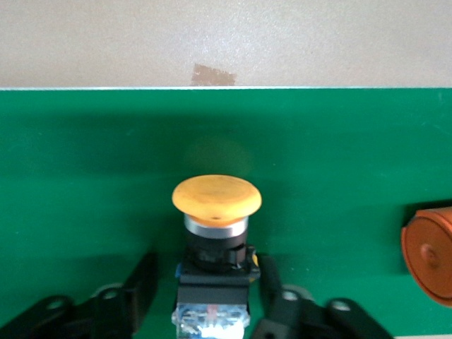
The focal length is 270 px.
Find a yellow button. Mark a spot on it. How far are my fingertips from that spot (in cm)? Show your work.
Where the fingertips would meet: at (209, 270), depth ~ 16.4 cm
Yellow button: at (217, 200), depth ~ 11.3 cm
Ahead = object depth - fingertip depth = 11.3 - 16.4 = -5.1 cm
Right of the fingertips ~ 0.6 cm
Down from the fingertips ~ -4.7 cm
Total distance = sqrt(ahead**2 + right**2 + down**2) = sqrt((-5.1)**2 + 0.6**2 + (-4.7)**2) = 7.0 cm
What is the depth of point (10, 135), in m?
0.12
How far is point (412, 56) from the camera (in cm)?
18.9
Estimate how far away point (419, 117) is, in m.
0.13
